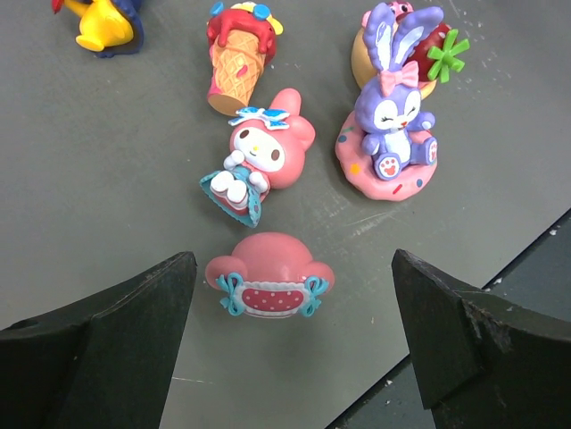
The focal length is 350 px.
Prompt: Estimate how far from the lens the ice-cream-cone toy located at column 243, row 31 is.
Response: 0.188 m

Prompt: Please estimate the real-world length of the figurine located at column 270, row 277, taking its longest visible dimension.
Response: 0.058 m

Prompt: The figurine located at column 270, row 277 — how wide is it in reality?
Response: 0.037 m

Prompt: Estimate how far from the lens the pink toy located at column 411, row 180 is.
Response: 0.201 m

